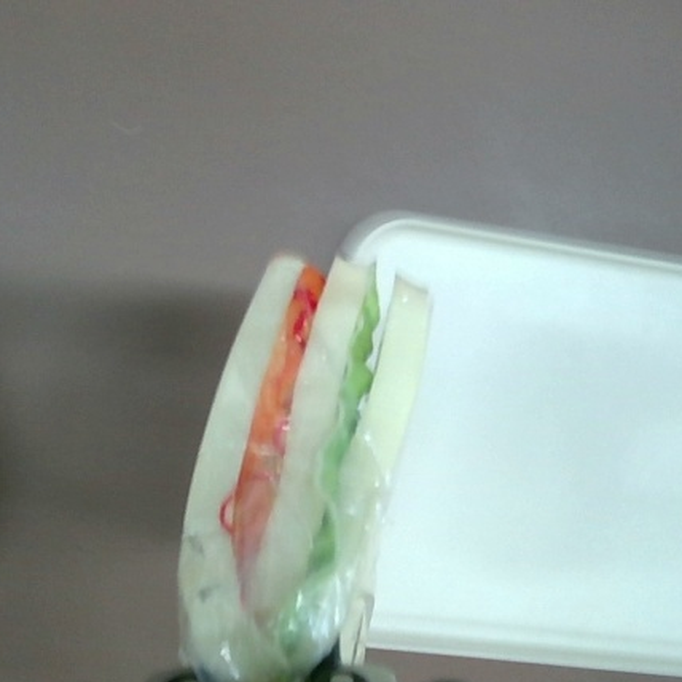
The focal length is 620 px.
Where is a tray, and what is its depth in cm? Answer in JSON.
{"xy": [644, 477], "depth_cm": 39.6}
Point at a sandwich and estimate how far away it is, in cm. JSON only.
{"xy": [301, 477], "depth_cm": 13.6}
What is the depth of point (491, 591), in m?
0.401
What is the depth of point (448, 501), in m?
0.388
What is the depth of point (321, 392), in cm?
14.4
